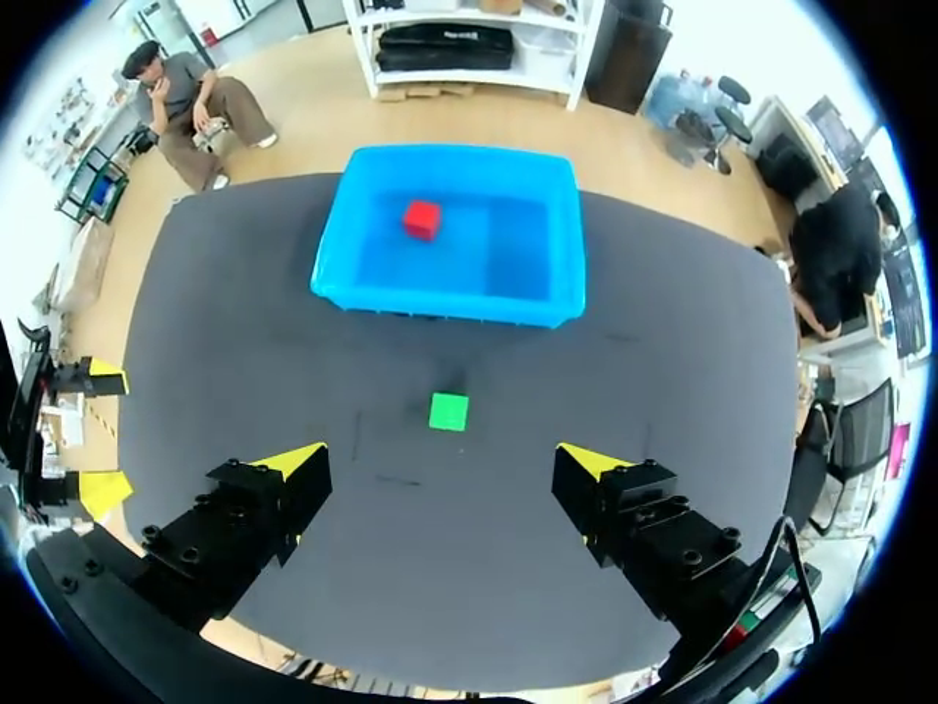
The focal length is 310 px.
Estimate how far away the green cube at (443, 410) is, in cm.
26.0
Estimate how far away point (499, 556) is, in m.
0.26
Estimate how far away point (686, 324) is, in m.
0.29
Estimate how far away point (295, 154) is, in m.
1.28
